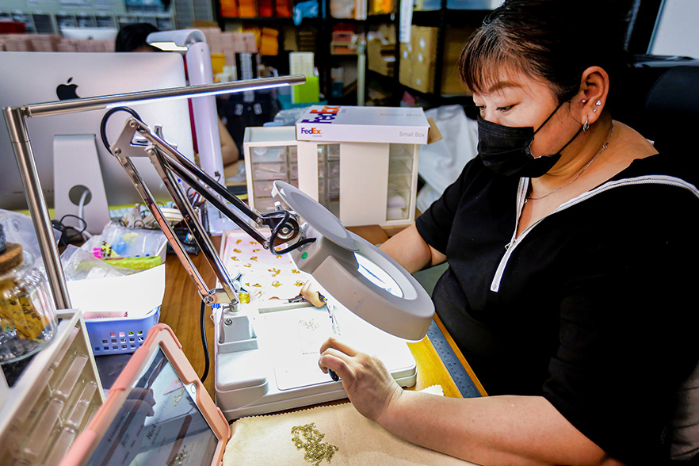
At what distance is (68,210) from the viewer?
1.29 metres

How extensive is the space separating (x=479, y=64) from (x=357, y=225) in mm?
786

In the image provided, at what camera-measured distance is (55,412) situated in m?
0.51

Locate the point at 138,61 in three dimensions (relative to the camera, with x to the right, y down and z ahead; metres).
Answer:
(-0.59, -0.48, 1.18)

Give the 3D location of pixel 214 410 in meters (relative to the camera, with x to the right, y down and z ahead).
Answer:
(-0.22, 0.28, 0.67)

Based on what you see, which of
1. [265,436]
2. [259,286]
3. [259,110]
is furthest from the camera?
[259,110]

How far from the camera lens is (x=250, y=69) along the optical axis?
133 inches

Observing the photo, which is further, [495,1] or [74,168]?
[495,1]

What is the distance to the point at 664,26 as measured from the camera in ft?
6.06

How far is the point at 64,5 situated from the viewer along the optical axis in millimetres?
4161

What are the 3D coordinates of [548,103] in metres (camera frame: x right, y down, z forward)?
(0.36, -0.23, 0.75)

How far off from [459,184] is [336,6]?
3.62m

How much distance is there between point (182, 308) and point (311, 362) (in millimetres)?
409

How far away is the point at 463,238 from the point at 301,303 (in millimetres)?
421

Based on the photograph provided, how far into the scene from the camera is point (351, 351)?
74cm

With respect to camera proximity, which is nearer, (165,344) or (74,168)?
(165,344)

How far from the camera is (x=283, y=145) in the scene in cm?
138

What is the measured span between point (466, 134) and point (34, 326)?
81.0 inches

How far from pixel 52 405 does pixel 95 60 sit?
0.99 m

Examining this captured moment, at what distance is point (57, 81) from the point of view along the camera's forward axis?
113cm

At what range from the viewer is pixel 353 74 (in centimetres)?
469

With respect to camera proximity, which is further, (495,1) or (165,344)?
(495,1)

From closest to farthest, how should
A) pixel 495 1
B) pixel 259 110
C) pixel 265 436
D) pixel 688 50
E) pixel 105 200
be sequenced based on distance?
pixel 265 436 < pixel 105 200 < pixel 688 50 < pixel 495 1 < pixel 259 110
